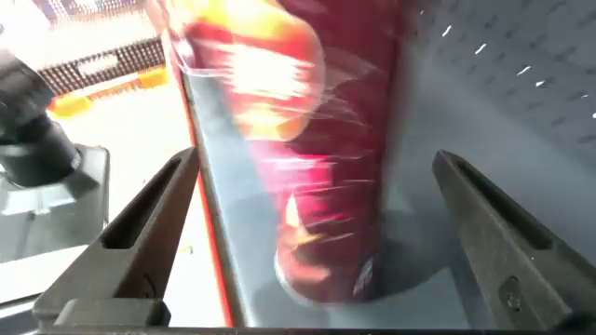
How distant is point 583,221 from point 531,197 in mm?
35

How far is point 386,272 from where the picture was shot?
0.21 m

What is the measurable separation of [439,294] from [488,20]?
0.904ft

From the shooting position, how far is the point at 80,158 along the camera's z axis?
476mm

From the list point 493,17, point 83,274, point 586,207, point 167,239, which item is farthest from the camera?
point 493,17

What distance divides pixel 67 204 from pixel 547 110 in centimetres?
57.9

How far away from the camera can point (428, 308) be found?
0.19 metres

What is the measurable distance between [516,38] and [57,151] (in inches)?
22.26

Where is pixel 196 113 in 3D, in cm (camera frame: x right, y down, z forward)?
(-11.2, -6.1, 33.8)

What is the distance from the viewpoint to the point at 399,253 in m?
0.22

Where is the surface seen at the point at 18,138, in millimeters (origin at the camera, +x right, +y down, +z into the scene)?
(-341, -36, 369)

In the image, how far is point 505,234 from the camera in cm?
8.0

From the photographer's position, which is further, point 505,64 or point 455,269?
point 505,64

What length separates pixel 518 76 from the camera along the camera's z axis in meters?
0.29

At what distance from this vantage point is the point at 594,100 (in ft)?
0.78

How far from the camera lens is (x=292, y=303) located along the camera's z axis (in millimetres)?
195

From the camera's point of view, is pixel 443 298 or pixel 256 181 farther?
pixel 256 181

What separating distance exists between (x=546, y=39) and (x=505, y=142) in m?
0.09

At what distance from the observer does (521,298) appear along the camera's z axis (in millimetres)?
74

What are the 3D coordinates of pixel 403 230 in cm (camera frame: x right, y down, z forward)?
(8.1, 4.8, 23.0)

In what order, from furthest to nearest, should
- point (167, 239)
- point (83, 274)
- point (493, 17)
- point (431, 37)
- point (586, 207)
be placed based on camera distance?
point (431, 37) → point (493, 17) → point (586, 207) → point (167, 239) → point (83, 274)

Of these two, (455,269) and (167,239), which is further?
(455,269)

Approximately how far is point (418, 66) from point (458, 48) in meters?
0.05
